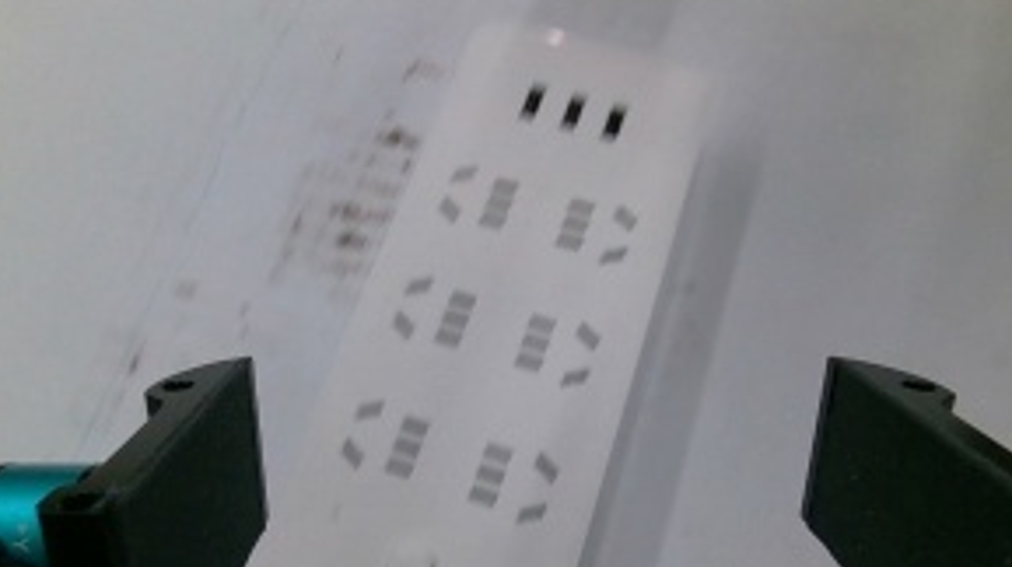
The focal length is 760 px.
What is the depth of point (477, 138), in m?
0.25
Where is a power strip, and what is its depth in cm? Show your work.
Location: (498, 358)
Edge pixels: (355, 315), (621, 404)
Size in the image = sqrt((621 - 355)**2 + (404 - 315)**2) = 280 px
Physical size ~ 8.4 cm
Distance = focal length * physical size / size in the image = 760 * 8.4 / 280 = 22.8 cm
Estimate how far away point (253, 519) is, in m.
0.10
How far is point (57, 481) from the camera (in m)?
0.08
